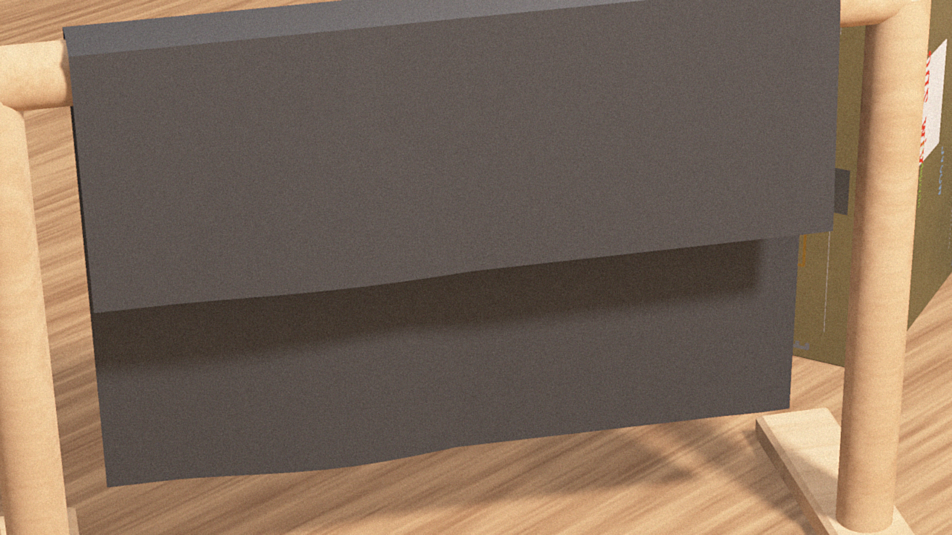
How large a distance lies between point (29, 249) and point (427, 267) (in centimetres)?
12.7

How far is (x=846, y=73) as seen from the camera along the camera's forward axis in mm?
972

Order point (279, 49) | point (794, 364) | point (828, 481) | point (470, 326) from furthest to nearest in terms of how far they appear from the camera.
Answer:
point (794, 364) → point (828, 481) → point (470, 326) → point (279, 49)

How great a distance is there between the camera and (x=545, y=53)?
781mm

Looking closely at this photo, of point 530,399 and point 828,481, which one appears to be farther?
point 828,481

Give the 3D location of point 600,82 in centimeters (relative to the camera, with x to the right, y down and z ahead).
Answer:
(4.0, -5.9, 78.9)

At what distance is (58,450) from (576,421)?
0.609 ft

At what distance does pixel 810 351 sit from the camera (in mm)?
1035

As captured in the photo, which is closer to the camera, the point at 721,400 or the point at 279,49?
the point at 279,49

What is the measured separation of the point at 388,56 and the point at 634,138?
0.286 feet

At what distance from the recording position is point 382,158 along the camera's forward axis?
0.783 metres

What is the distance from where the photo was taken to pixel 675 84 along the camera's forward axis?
0.795 metres

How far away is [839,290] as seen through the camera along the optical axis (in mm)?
1016

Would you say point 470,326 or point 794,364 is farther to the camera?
point 794,364

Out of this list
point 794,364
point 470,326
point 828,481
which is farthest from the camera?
point 794,364

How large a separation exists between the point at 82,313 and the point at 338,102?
0.344 metres

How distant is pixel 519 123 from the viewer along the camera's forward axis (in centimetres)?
78.9

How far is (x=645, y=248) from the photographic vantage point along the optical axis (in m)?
0.818

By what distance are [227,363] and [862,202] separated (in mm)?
223

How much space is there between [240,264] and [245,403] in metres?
0.077

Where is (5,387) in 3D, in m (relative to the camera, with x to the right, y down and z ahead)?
(-0.151, 0.039, 0.797)

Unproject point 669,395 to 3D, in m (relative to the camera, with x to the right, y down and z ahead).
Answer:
(0.069, 0.046, 0.886)

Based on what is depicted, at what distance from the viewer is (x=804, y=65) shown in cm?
80.3
